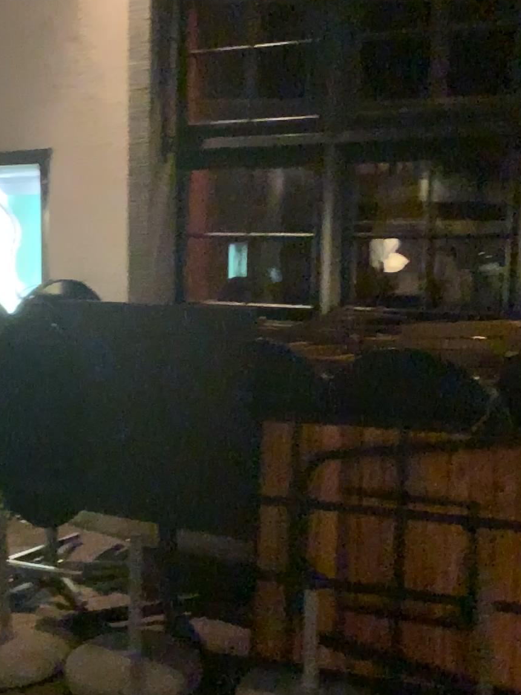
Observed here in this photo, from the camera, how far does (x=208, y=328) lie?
3.25m

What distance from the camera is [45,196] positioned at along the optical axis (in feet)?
15.0

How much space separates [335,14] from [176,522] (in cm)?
221

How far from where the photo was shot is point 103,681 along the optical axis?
2917mm

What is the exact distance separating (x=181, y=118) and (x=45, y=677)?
2.50 meters

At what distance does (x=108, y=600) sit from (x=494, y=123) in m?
2.36

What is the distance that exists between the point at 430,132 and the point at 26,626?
8.03ft

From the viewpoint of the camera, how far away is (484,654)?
2.84 m

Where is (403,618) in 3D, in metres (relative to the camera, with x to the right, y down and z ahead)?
(0.42, 0.81, 2.92)

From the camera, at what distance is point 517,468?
9.30 feet

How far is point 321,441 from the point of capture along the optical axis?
3.01 m

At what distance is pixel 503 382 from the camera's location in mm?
2924

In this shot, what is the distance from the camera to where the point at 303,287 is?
426 cm

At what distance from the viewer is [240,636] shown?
3314 mm

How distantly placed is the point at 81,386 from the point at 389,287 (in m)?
1.40

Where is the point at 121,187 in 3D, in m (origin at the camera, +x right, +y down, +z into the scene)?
(-0.62, -0.71, 4.27)

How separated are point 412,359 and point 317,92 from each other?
1.54m

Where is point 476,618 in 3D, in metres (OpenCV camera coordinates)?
(0.62, 0.78, 2.84)
